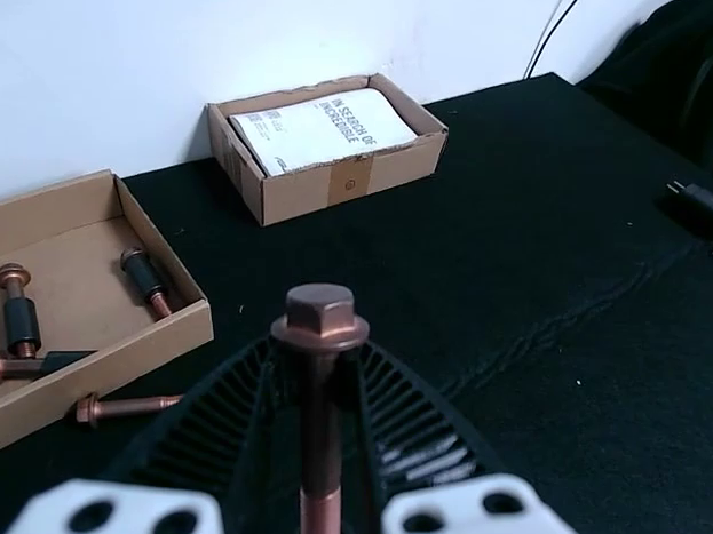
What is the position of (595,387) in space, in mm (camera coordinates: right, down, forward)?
(162, 82, 353)

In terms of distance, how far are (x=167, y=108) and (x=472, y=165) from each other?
27.8 centimetres

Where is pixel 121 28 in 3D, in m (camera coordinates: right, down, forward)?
(-0.155, -0.158, 0.343)

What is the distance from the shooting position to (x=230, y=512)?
7.6 centimetres

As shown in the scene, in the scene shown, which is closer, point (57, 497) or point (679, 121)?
point (57, 497)

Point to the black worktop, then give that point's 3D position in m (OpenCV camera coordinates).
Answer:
[506,279], at (0.118, 0.010, 0.406)

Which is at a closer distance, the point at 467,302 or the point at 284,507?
the point at 284,507

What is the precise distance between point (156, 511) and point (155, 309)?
278mm

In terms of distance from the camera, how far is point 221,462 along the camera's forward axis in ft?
0.28

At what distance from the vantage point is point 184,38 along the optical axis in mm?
372

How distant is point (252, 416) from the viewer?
95mm

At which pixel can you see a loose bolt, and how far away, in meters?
(124, 404), 0.288 meters

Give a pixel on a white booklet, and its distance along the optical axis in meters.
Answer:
[323, 130], 0.436 meters

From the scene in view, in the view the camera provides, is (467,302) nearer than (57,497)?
No

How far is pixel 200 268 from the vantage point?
1.210ft

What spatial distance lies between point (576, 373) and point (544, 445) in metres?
0.06

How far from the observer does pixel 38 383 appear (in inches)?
10.26

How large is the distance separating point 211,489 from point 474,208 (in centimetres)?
40.6

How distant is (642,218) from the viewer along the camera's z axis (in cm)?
48.0

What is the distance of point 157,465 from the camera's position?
8.5 centimetres
